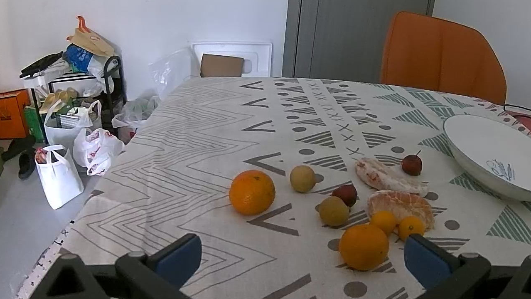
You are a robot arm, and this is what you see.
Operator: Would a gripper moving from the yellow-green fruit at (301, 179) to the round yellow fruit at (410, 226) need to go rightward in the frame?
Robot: yes
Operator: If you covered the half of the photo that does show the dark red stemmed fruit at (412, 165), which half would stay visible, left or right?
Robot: left
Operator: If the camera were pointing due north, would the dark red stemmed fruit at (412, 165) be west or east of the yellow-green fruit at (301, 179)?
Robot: east
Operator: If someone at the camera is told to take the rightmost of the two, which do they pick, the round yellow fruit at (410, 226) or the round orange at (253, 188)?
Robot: the round yellow fruit
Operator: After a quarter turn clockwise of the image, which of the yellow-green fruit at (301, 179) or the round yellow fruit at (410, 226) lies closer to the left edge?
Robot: the round yellow fruit
